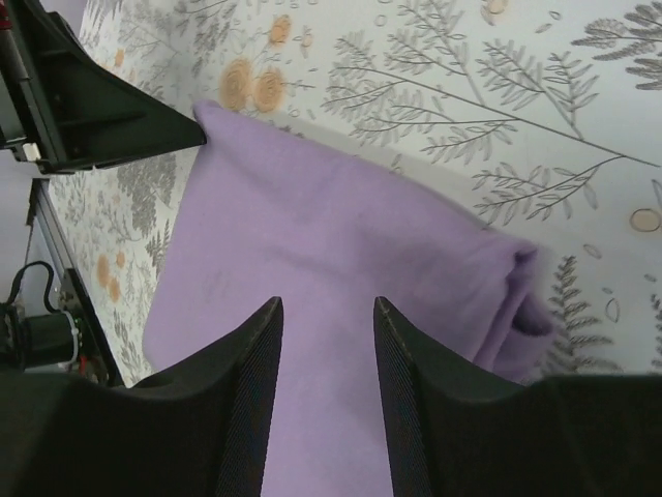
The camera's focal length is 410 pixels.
Prompt: Is distance camera to the spot at pixel 351,164 smaller than 8.5 centimetres? Format: JSON
Response: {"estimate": false}

Prompt: Distance from camera to the spot at pixel 70,32: does it exceed 19 centimetres? Format: JSON
Response: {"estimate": true}

Prompt: The spot at pixel 437,244 is how far from the spot at pixel 400,476? Give it in centimetres. Format: JSON
Response: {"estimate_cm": 10.6}

Prompt: what depth is the spot at pixel 506,173 at
Give it in centimetres. Format: JSON
Response: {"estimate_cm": 17.0}

Prompt: distance from camera to the spot at pixel 510,67? Give it in centimetres. Format: JSON
Response: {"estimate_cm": 16.8}

